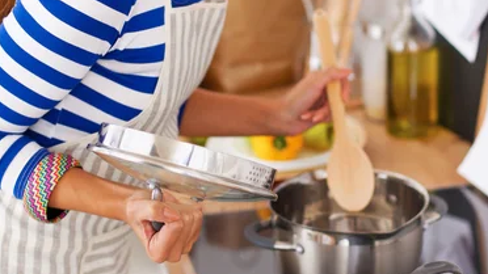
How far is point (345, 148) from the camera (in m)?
1.394
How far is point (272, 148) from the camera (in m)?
1.731
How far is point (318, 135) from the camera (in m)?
1.765
